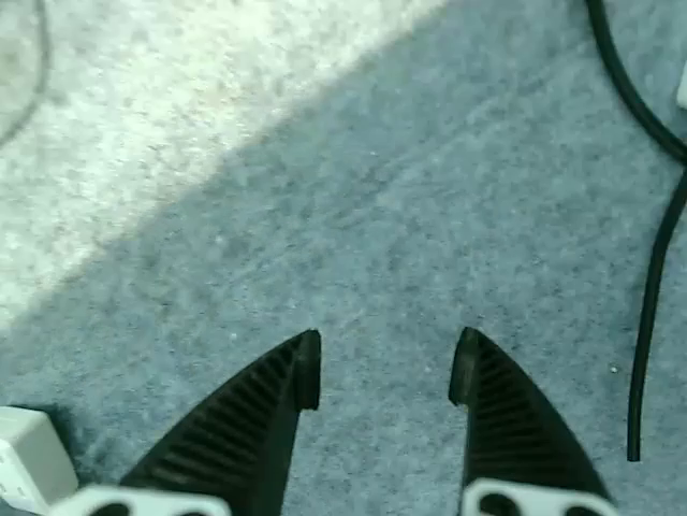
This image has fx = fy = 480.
In this picture, how far from the camera is the point at (537, 159)? Report lengths in millimeters.
It's about 175 mm away.
For the point at (357, 392) and the point at (522, 197), whose distance to the camera is larger?
The point at (357, 392) is the more distant one.
Not the pixel distance, the real one: how far is the point at (568, 481) from the point at (393, 457)? Report lengths in millimeters.
Roughly 167 mm in a straight line.
Could you work out the distance between the point at (537, 159) and the point at (60, 314)? Report lengths in millimeters.
Somewhere around 201 mm.
What depth would a depth sensor at the camera report for the point at (393, 457)? Report lengths in millimeters.
I'd estimate 234 mm.
How far back from the lens is the point at (384, 368)? Report lengths in millimeters.
Depth: 212 mm.
